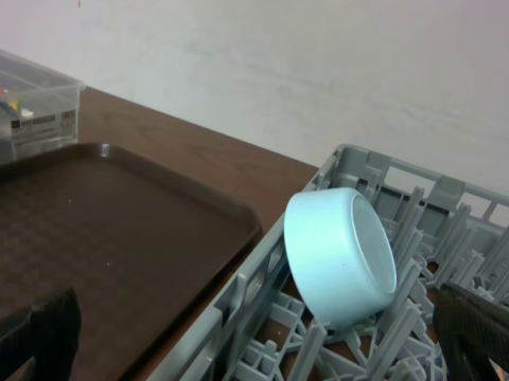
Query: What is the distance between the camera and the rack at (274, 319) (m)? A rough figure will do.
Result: 0.31 m.
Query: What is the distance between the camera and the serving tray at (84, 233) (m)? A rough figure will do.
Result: 0.36 m.
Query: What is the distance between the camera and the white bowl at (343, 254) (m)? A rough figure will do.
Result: 0.24 m.
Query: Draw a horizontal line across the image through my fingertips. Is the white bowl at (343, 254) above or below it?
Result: Above.
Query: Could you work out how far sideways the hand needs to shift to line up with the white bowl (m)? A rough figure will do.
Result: Right by 0.06 m.
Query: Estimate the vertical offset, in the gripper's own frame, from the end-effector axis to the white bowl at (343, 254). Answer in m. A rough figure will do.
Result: Down by 0.07 m.
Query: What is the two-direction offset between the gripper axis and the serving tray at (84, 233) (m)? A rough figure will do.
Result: Left by 0.19 m, then down by 0.12 m.
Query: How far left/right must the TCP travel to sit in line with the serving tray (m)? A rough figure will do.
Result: Left by 0.19 m.
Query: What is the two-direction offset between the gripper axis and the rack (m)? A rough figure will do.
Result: Right by 0.01 m, then down by 0.16 m.
